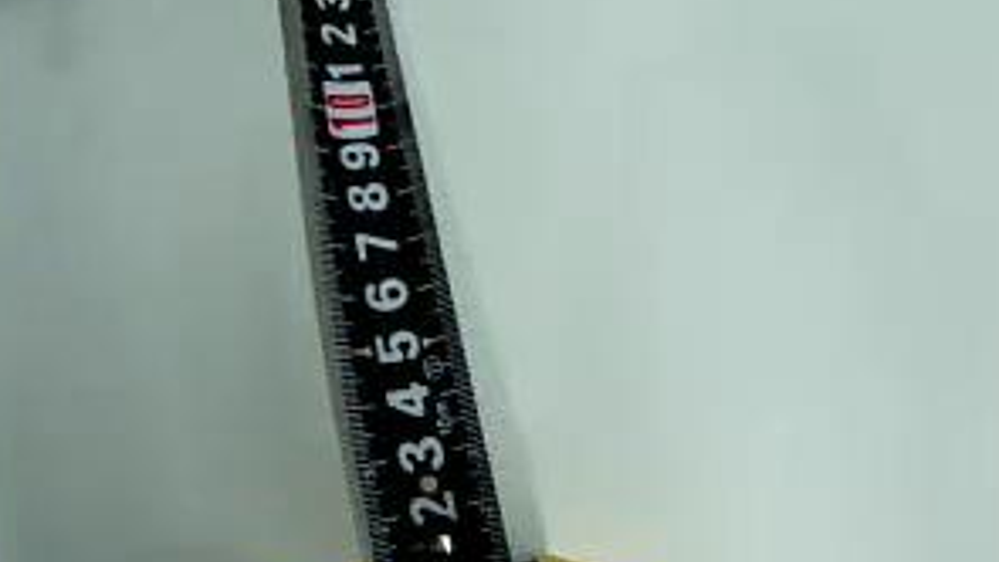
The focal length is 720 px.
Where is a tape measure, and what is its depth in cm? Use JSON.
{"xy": [424, 485], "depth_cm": 11.1}
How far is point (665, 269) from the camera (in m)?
0.141
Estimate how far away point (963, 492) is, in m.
0.120
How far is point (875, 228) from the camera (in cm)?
14.0
